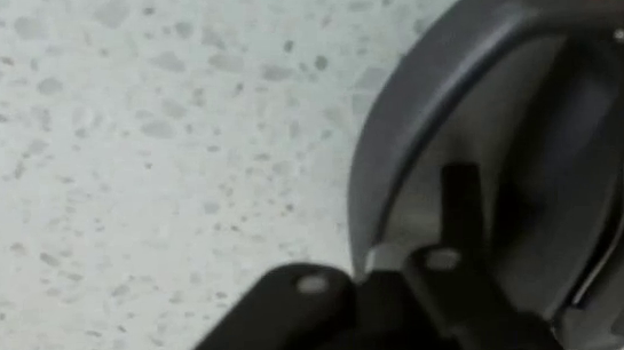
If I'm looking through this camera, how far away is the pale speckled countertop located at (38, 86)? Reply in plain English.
The pale speckled countertop located at (38, 86) appears at a camera distance of 146 mm.
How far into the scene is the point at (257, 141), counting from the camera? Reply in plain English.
The point at (257, 141) appears at a camera distance of 160 mm.
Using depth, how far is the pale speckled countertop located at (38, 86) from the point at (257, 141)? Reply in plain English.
Between the pale speckled countertop located at (38, 86) and the point at (257, 141), the distance is 38 mm.
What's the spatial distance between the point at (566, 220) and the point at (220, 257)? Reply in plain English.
The distance separating the point at (566, 220) and the point at (220, 257) is roughly 73 mm.
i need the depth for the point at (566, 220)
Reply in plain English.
Measured from the camera, the point at (566, 220) is 150 mm away.
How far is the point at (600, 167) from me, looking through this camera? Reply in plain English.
The z-distance from the camera to the point at (600, 167) is 141 mm.
